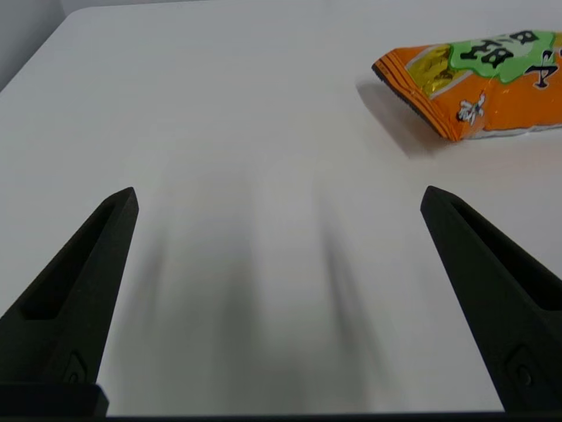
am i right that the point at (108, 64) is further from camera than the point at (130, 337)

yes

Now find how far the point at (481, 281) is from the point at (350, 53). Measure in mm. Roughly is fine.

377

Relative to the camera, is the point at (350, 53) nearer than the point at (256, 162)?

no

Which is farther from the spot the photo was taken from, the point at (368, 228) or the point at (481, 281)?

point at (368, 228)

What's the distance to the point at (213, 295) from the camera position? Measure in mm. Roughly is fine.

207

